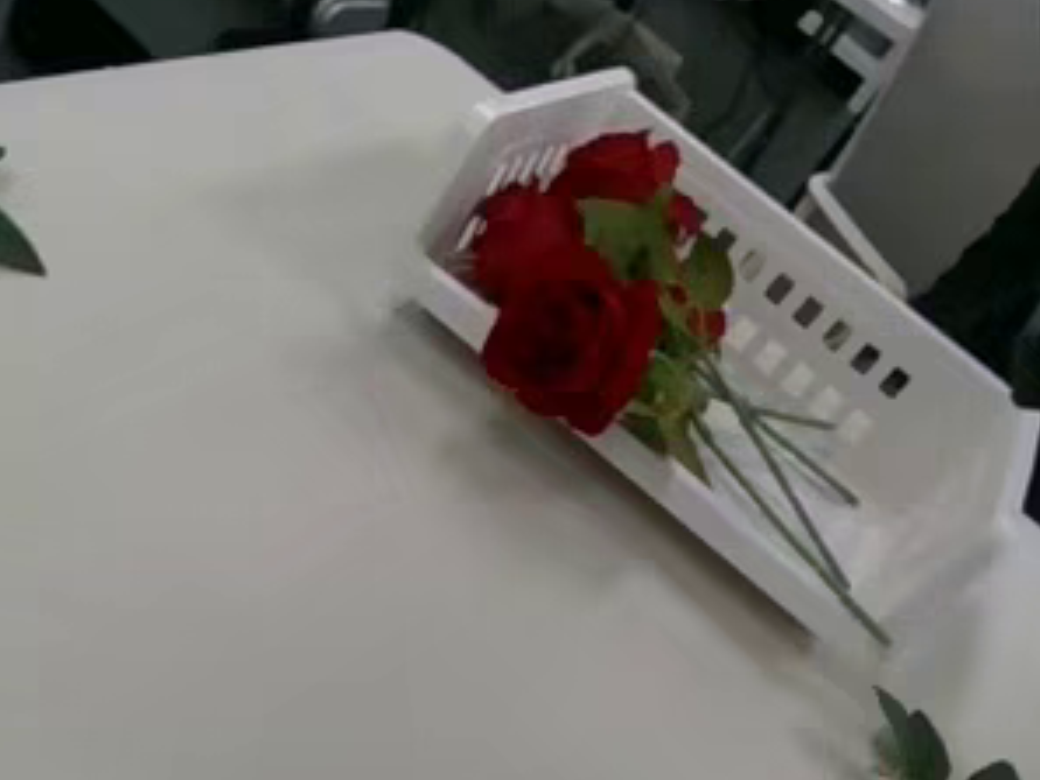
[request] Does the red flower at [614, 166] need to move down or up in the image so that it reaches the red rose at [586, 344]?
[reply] down
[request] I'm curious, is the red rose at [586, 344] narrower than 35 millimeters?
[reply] no
